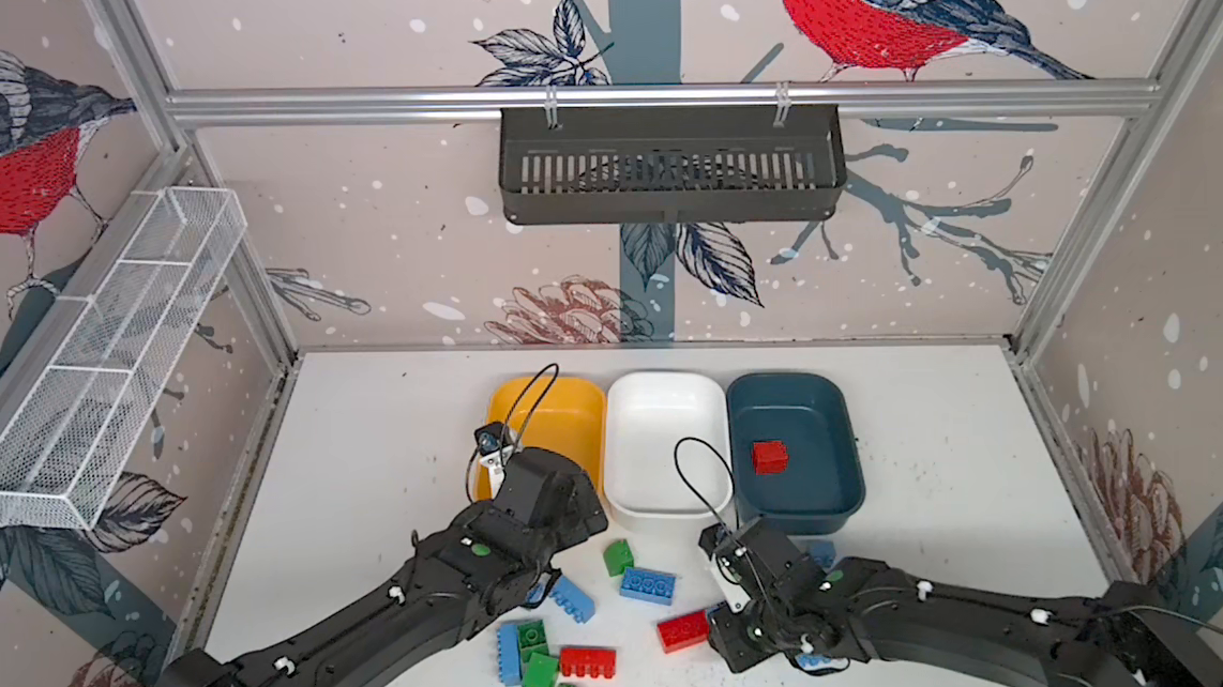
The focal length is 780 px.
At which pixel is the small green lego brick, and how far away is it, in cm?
(618, 555), 97.3 cm
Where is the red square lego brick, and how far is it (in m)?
(771, 456), 1.063 m
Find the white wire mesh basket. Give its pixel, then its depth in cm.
(94, 408), 75.3 cm
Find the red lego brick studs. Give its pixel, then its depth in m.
(574, 660), 0.878 m
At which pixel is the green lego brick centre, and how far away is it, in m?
(540, 671), 0.877 m
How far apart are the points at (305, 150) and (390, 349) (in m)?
0.335
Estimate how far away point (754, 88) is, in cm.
95.2
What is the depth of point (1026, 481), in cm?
108.2
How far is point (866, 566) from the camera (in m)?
0.668
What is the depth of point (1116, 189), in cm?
101.6
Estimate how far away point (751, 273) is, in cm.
119.6
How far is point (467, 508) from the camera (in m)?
0.680
